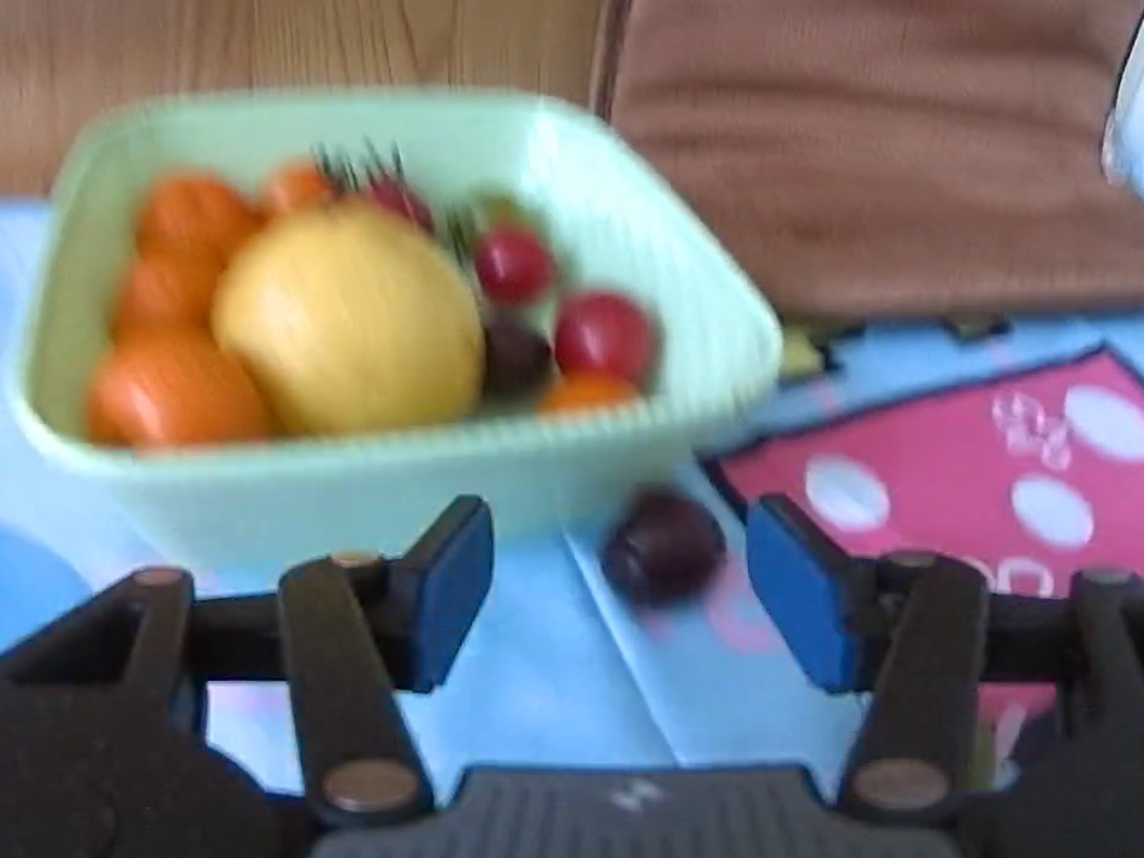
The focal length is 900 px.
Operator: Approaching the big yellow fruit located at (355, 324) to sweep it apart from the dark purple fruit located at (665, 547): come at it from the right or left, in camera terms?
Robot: right
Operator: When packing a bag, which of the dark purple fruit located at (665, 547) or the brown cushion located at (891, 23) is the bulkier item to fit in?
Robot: the brown cushion
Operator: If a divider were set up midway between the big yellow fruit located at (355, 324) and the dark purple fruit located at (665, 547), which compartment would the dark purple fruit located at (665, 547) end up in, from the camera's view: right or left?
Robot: right
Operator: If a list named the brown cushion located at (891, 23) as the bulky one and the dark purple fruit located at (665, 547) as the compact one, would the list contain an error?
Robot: no
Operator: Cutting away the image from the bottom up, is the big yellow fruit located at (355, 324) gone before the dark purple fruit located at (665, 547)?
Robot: no
